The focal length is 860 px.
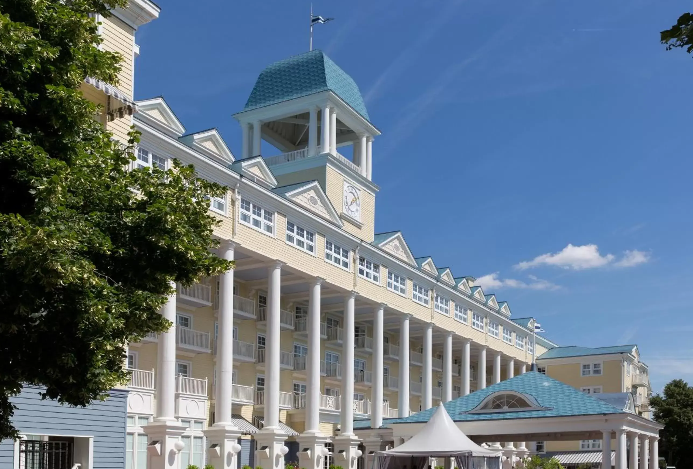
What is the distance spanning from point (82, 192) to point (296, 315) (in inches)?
1527

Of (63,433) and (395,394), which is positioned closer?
(63,433)

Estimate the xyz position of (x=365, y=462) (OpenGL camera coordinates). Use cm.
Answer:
(119, -1415, -5316)

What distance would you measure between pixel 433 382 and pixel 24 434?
52971 mm

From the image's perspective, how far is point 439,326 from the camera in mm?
62258

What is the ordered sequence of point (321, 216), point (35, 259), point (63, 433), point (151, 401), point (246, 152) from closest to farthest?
1. point (35, 259)
2. point (63, 433)
3. point (151, 401)
4. point (321, 216)
5. point (246, 152)

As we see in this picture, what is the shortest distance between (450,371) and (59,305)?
52.5m

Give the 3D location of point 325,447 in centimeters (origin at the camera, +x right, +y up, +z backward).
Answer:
(-131, -1345, -5404)

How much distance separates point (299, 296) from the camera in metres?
52.2

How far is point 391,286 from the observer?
183ft

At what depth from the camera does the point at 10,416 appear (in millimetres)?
20467

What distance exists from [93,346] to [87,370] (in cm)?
95

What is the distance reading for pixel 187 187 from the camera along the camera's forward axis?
54.2 feet

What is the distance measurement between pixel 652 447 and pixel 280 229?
3145 cm

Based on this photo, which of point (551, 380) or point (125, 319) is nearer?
point (125, 319)

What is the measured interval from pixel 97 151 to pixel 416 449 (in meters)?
26.7

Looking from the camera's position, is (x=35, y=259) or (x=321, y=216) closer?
(x=35, y=259)

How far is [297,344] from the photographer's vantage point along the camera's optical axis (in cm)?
5380

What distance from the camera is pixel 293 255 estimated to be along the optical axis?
147 ft

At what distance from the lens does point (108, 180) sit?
1577cm

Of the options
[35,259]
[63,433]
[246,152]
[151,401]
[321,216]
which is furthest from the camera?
[246,152]

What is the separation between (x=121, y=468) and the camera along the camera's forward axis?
977 inches

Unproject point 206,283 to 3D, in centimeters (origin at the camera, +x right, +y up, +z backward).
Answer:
(-735, -255, -4500)
